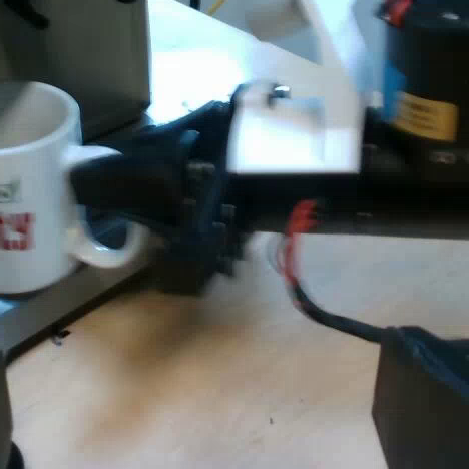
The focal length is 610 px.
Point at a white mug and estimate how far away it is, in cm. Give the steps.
Pixel: (11, 227)
Edges: (0, 82), (56, 280)
Apparent size = sqrt((56 - 0)^2 + (280 - 82)^2) = 206 px
True size ≈ 11.6 cm
Depth = focal length * true size / apparent size = 610 * 11.6 / 206 = 34.3 cm
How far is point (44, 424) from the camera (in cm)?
34.9
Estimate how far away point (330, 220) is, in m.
0.26
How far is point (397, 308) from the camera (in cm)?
44.1
